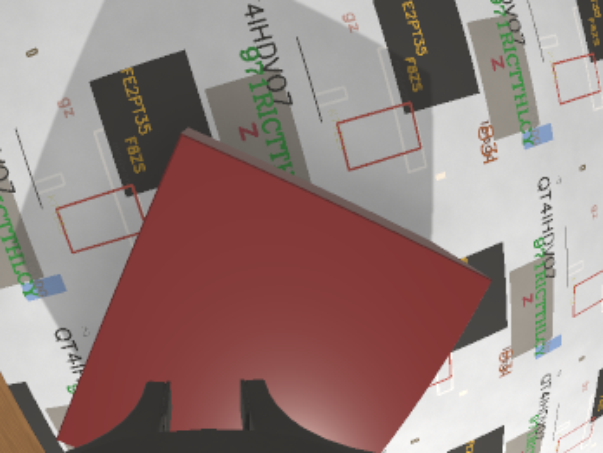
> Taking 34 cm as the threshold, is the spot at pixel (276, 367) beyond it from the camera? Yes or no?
no
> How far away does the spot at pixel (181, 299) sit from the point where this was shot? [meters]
I'd estimate 0.185 m.
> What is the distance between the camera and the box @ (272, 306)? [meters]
About 0.194 m.
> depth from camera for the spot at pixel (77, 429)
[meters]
The depth is 0.192 m.
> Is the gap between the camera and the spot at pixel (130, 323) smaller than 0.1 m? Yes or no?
no
